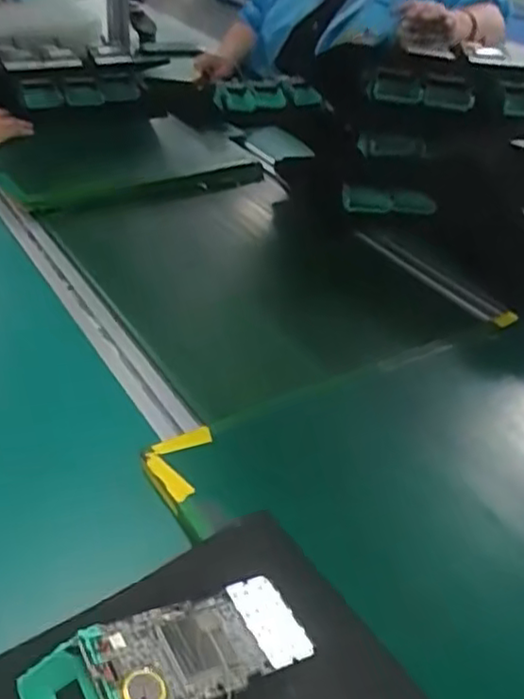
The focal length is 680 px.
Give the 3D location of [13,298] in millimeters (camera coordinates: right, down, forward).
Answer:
(-393, -81, 1064)

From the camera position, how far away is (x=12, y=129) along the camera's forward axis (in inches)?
45.74

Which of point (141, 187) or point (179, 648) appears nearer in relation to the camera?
point (179, 648)

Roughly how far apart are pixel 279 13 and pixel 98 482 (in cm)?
128.9

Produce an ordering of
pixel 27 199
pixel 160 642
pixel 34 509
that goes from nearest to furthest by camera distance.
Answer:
pixel 160 642, pixel 27 199, pixel 34 509

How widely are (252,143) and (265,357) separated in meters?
0.420

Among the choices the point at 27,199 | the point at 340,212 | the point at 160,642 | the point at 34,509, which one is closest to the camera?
the point at 160,642

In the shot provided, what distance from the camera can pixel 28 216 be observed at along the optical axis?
0.949 meters

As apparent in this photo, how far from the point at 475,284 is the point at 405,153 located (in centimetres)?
24.6

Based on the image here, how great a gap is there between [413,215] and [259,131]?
43.2 cm

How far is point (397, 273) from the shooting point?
1.126 m

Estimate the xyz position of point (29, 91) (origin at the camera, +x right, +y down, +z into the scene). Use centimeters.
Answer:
(-42.8, -47.5, 125.1)

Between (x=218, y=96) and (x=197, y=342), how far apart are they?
1.701 feet

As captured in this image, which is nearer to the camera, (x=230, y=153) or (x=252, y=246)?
(x=252, y=246)

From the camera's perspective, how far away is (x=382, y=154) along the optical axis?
105.3cm

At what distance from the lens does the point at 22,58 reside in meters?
1.235

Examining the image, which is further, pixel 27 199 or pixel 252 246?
pixel 252 246

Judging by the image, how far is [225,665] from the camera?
0.407m

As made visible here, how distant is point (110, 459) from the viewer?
1.217 metres

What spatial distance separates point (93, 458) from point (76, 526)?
14.4 cm

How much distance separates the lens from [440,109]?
3.375 ft

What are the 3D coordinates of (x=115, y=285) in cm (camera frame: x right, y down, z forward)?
(-25.1, -10.9, 115.6)

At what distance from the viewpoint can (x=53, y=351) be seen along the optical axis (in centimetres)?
110.9
